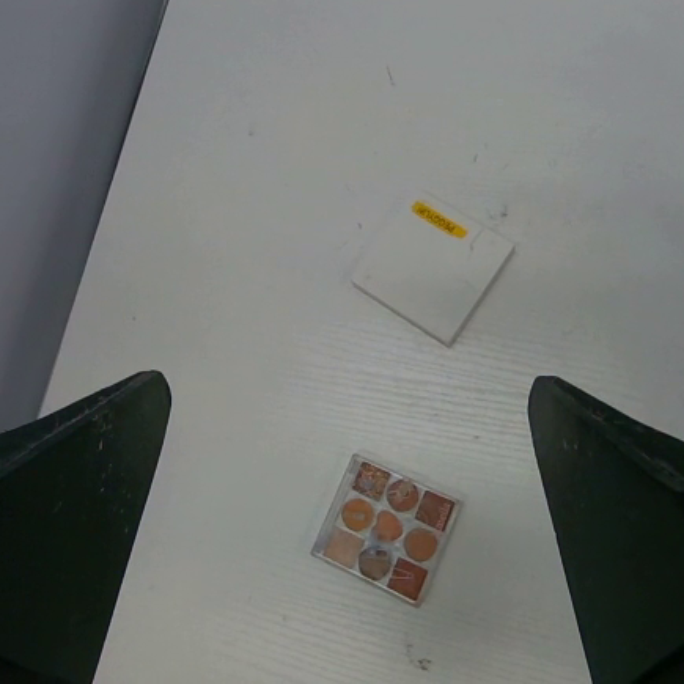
What's the minimum gripper opening that fits around the white square card? Report lengths in millimeters.
81
I want to know how far the white square card seen at column 431, row 264 is from the orange-toned palette seen at column 389, row 527. Report lengths in millimeters.
163
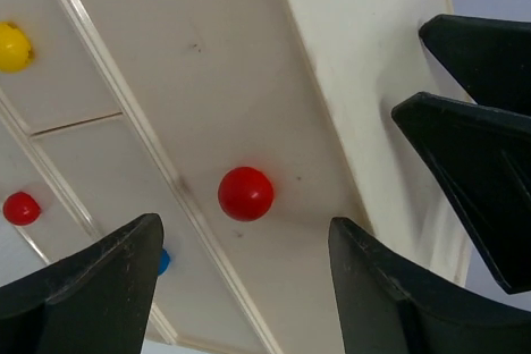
What's the minimum gripper opening that fits around the small red knob seen at column 20, row 207? Report lengths in millimeters.
19
I want to know how far the small red knob seen at column 20, row 207 is from the yellow knob seen at column 3, row 45. Report lengths in millimeters.
106
